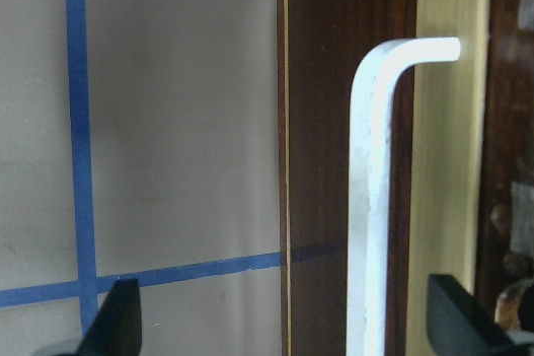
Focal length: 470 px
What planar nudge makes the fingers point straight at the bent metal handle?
0.028 metres right and 0.073 metres up
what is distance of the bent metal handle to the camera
0.138 metres
